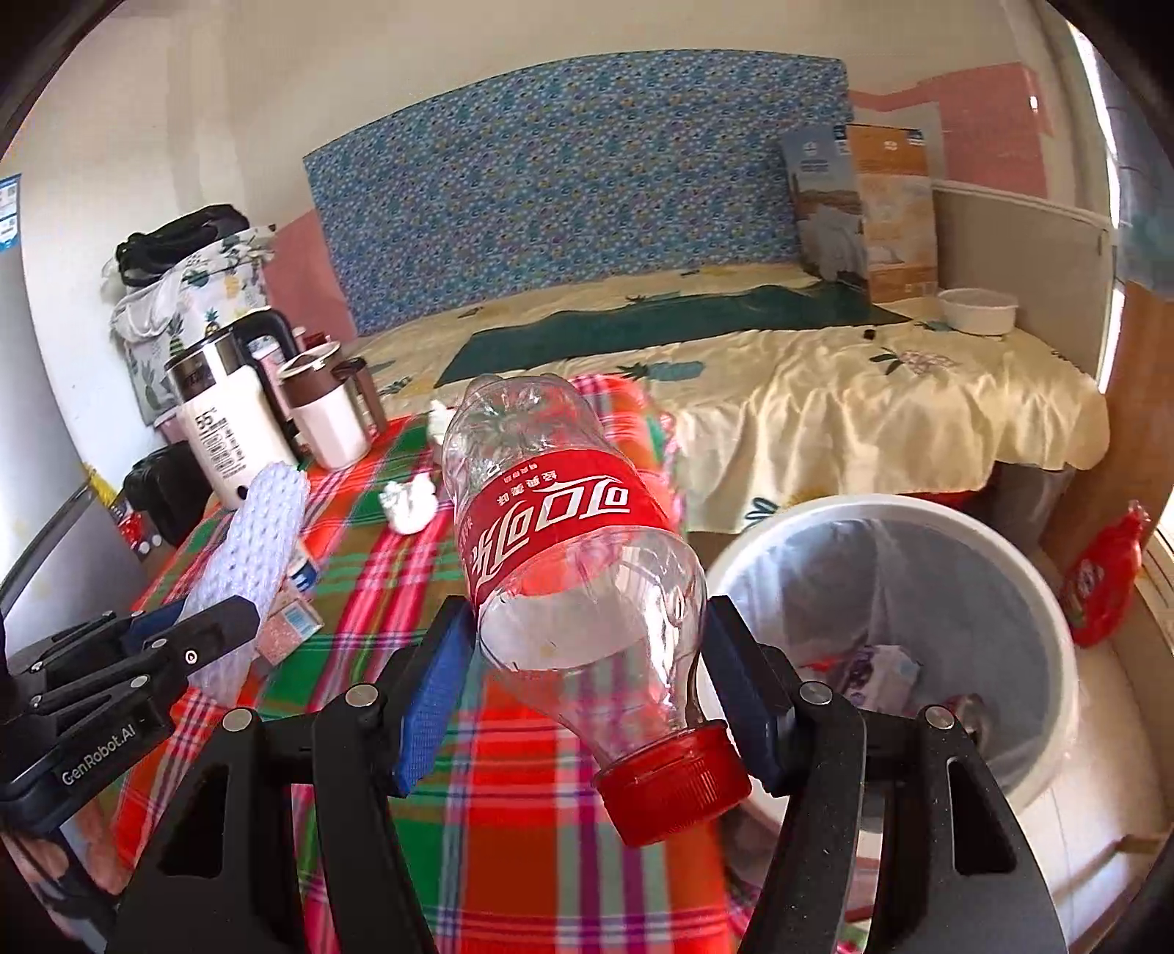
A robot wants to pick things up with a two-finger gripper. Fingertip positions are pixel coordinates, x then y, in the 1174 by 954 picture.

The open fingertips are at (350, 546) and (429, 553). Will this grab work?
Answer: No

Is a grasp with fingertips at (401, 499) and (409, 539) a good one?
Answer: Yes

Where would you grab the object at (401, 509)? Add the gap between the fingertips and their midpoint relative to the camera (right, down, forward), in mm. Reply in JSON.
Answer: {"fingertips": [[378, 511], [456, 513]], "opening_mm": 83, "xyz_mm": [-138, 15, 351]}

